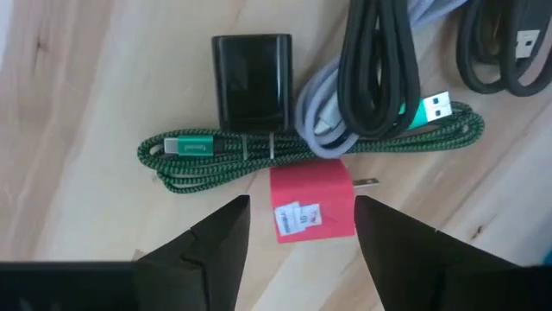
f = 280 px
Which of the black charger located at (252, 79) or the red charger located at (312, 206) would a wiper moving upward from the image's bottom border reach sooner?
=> the red charger
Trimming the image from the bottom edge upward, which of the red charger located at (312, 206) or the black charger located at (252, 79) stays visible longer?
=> the black charger
